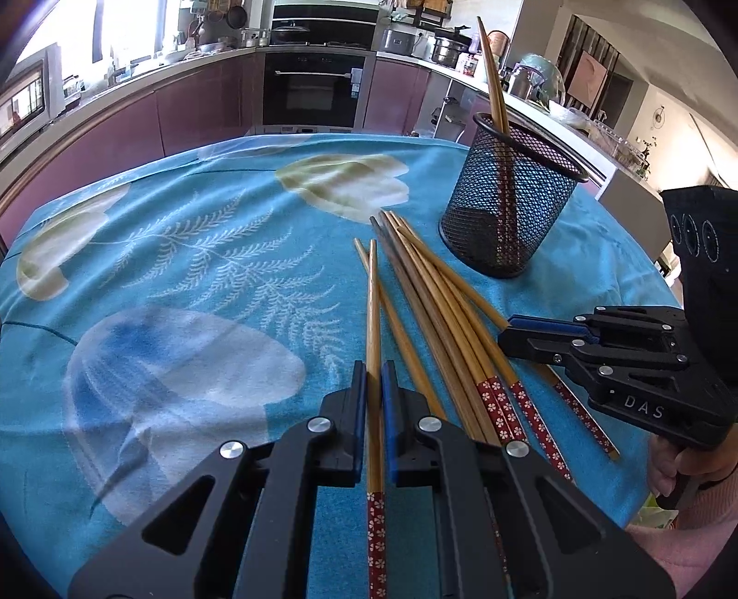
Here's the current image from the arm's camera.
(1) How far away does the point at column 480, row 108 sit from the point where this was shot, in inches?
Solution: 38.7 in
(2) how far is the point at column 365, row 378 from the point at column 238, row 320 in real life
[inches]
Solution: 3.0 in
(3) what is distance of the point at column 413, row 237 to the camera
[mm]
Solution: 200 mm
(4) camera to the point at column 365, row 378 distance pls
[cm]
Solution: 11.0 cm
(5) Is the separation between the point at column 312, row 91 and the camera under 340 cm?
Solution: yes
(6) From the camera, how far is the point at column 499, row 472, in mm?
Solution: 62 mm
